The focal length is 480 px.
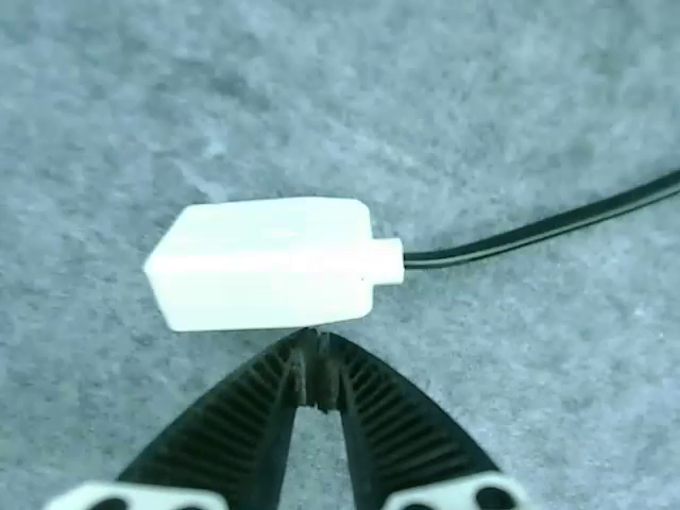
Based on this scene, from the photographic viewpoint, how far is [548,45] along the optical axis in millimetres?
118

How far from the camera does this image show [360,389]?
107mm

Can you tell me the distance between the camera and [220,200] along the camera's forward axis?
136 millimetres

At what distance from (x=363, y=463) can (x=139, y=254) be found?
0.09m

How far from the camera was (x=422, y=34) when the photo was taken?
11.7 centimetres

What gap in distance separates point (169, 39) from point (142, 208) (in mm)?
46

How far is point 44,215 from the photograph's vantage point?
5.44 inches

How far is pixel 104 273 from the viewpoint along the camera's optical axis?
14.6cm

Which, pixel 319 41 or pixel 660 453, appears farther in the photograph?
pixel 660 453

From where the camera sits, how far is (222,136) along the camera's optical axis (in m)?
0.13

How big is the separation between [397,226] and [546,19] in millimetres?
63

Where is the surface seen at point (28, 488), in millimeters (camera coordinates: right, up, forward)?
(-126, -90, 183)

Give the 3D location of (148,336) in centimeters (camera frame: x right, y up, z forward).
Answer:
(-6.6, -2.6, 15.5)

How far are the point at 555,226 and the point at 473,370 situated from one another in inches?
2.13

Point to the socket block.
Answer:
(272, 265)

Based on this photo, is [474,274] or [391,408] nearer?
[391,408]

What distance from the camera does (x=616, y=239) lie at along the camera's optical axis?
13.9 centimetres
